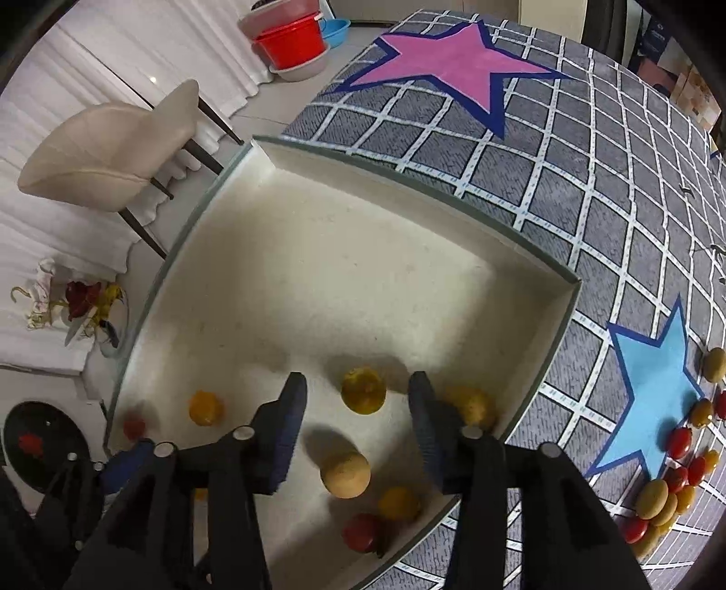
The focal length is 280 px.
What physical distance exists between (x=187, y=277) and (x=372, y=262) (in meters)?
0.131

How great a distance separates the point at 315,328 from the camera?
0.149 m

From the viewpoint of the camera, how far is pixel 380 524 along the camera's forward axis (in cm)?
11.0

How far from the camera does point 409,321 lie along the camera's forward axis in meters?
0.138

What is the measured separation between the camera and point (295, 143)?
143 millimetres

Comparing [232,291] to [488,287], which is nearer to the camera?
[488,287]

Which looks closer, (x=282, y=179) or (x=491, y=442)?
(x=491, y=442)

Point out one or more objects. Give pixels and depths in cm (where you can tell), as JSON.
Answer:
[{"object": "beige chair", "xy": [108, 150]}, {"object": "red tomato", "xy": [361, 531], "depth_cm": 10.6}, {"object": "shallow white box", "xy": [344, 253], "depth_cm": 15.5}, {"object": "yellow fruit", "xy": [363, 390], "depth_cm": 12.0}, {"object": "tan fruit", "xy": [345, 474], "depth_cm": 11.1}, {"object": "pink star", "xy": [448, 59]}]

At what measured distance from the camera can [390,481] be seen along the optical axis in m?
0.123

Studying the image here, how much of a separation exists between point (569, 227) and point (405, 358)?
0.413 feet

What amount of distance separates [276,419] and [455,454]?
0.185ft

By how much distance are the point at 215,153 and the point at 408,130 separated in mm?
1288

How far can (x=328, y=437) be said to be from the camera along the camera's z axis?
5.34 inches

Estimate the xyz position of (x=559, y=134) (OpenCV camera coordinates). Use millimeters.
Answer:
(151, -130, 134)

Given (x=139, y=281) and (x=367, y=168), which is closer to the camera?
(x=367, y=168)

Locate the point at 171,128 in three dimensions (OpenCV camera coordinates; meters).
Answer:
(-0.520, -0.511, 0.530)

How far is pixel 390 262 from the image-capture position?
0.483 feet

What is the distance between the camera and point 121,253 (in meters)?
1.057
